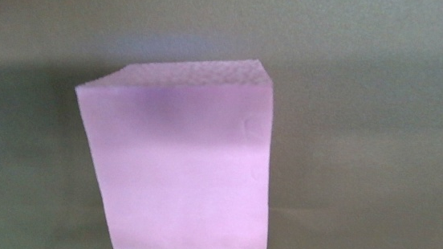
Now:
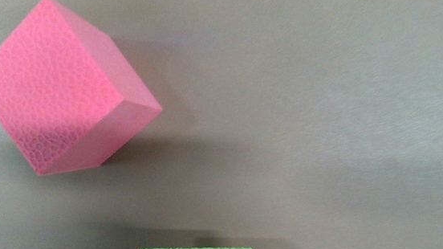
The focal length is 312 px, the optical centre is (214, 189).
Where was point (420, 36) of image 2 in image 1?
out of view
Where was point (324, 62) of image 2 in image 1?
out of view
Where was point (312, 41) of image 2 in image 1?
out of view
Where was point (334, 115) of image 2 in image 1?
out of view
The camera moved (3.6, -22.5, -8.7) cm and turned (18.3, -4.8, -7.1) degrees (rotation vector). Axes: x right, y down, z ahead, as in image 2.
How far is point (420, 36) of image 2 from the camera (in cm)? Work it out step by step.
Match in image 1: out of view, so can't triangulate
Depth by eye ≈ 16.8 cm
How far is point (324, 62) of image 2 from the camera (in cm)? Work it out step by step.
Match in image 1: out of view, so can't triangulate
Depth by eye ≈ 17.9 cm
